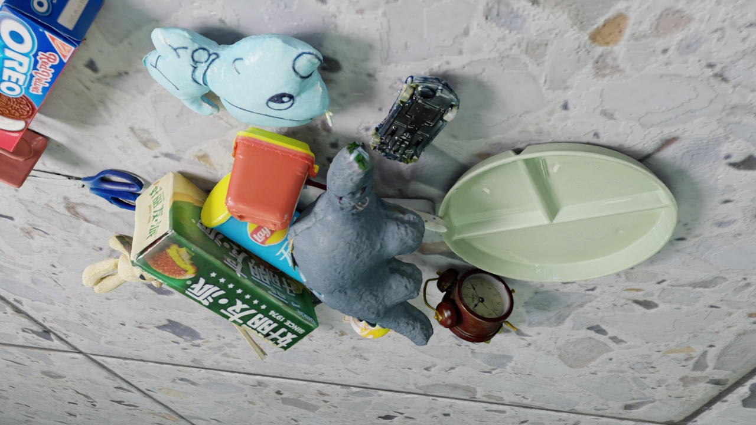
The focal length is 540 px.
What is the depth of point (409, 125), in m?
0.451
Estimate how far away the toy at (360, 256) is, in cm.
55.8
